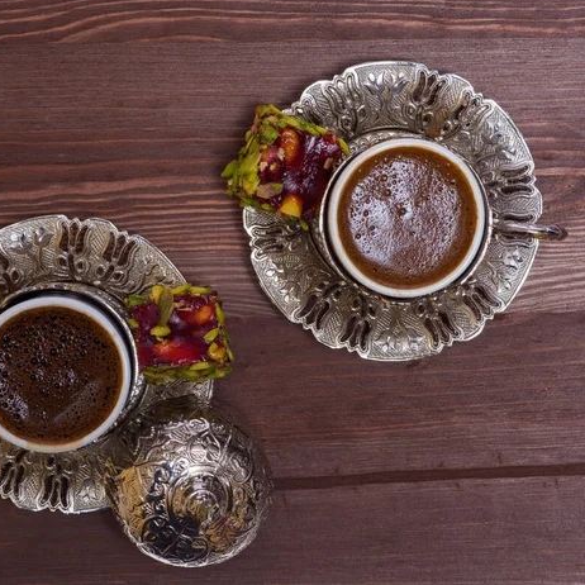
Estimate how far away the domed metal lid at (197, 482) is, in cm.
54.8
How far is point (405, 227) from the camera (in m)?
0.558
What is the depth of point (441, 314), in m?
0.571
